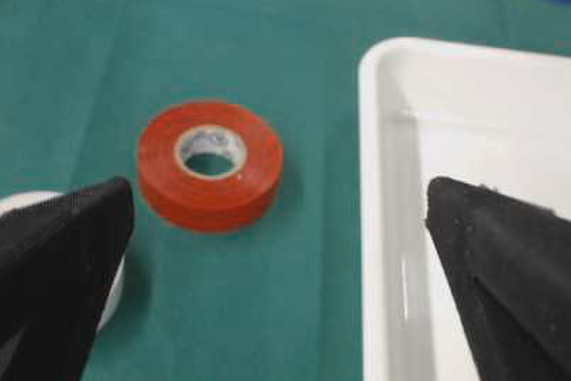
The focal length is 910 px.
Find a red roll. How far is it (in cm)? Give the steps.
Position in the image: (191, 199)
Endpoints: (137, 166), (281, 166)
Apparent span = 281 - 137 = 144 px
Physical span ≈ 7.0 cm
Depth = focal length × physical span / apparent span = 910 × 7.0 / 144 = 44.2 cm
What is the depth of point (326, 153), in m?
0.490
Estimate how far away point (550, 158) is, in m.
0.512
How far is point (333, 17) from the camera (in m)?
0.567
